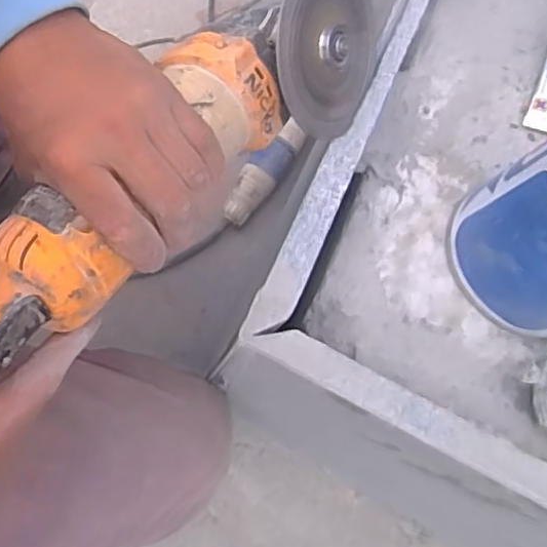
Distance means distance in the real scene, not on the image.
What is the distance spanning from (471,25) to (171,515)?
455mm

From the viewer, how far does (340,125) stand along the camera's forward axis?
375 millimetres

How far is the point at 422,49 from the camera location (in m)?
0.463

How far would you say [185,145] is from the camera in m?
0.281

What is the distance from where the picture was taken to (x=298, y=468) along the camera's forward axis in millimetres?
765

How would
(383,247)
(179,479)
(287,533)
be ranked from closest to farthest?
(383,247) → (179,479) → (287,533)

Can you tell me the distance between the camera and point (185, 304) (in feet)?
2.574

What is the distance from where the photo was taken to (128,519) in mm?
512

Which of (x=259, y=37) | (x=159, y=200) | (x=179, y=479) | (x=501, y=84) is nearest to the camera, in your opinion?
(x=159, y=200)

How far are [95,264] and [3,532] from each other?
0.286 m

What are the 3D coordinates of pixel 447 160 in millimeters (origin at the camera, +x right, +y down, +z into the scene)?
(116, -79, 437)

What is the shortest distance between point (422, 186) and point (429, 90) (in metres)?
0.080

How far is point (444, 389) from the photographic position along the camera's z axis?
15.62 inches

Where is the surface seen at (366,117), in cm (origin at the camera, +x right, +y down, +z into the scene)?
(5.7, -9.9, 38.8)

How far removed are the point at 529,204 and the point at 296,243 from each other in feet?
0.384

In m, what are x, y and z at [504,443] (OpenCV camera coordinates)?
(0.112, 0.081, 0.355)

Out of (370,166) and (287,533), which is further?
(287,533)

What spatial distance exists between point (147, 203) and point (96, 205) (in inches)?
1.02

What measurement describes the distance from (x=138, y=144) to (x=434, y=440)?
0.690 ft

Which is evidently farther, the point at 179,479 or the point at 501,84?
the point at 179,479

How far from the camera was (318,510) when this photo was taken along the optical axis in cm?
76.3

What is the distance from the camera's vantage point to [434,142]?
17.37 inches

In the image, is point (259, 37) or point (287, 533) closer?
point (259, 37)
